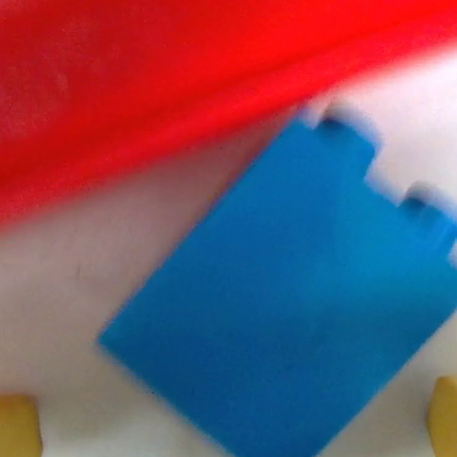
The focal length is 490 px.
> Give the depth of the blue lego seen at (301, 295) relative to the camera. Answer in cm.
5.9 centimetres.
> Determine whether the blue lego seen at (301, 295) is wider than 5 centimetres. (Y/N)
N.
